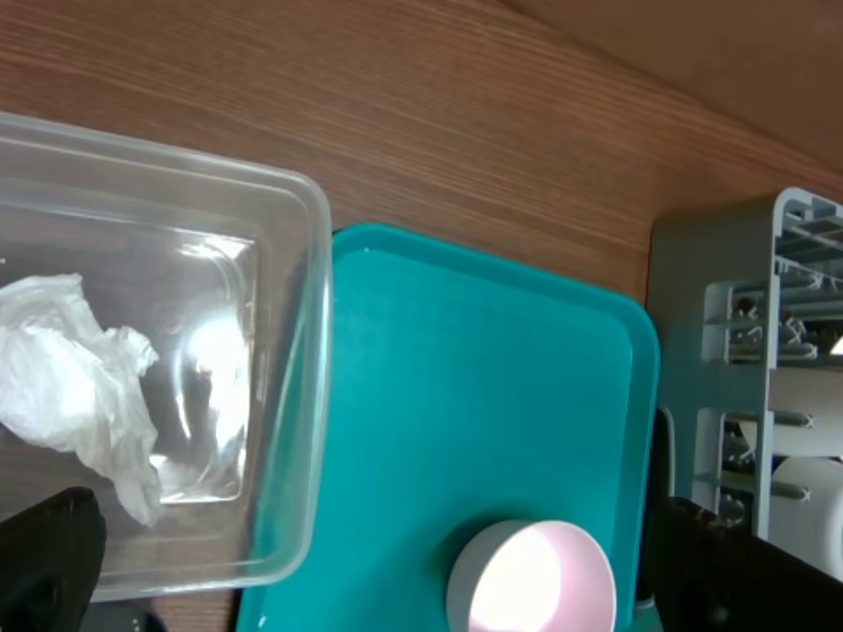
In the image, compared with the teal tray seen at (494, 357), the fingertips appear lower.
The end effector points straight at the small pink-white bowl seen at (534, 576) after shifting 11 cm right and 28 cm down.
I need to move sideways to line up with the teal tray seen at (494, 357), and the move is 9 cm right.
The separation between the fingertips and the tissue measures 23 cm.
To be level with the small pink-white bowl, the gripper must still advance 22 cm.
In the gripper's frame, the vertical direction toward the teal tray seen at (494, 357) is down.
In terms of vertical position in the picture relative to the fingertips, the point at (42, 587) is further down.
